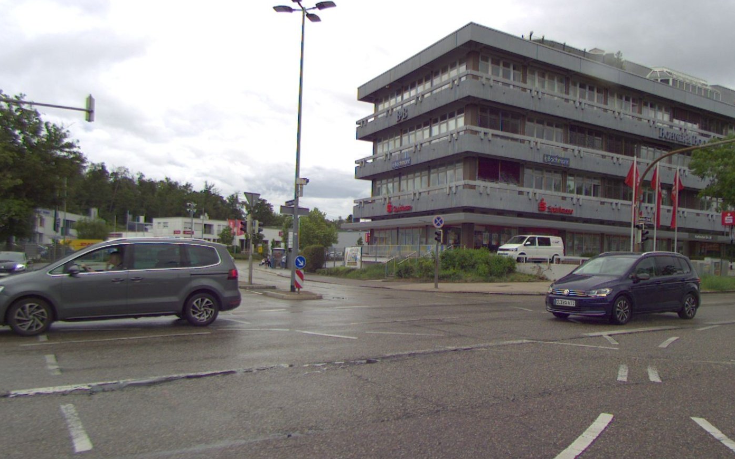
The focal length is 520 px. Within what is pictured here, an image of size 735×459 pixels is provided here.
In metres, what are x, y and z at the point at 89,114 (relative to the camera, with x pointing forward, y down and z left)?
(18.66, -3.91, 9.81)

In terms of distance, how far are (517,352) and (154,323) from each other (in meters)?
6.96

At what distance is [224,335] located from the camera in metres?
10.7

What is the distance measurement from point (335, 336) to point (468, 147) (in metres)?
30.9

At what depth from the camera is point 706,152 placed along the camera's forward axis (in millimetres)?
33399

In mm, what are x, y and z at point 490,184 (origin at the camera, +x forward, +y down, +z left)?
(40507, -3342, -9568)

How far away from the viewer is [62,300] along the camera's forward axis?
946 centimetres

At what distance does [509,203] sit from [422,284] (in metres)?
16.9

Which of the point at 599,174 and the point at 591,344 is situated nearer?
the point at 591,344

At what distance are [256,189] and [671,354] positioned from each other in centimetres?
1987

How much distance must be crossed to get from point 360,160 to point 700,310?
4036 cm

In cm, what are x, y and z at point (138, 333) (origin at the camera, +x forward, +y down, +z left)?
(913, 177, 403)

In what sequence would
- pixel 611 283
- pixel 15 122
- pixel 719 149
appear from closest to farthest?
1. pixel 611 283
2. pixel 719 149
3. pixel 15 122

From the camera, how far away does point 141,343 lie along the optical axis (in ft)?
32.7

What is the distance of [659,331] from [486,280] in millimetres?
17739

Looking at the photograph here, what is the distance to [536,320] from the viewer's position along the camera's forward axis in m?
11.4

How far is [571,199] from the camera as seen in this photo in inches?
1688

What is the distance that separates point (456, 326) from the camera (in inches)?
406

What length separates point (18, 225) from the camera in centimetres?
4142

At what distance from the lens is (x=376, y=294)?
18409 mm

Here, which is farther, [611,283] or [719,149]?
[719,149]

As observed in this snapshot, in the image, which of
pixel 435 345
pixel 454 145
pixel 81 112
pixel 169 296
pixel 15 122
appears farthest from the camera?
pixel 15 122

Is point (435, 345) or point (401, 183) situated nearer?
point (435, 345)
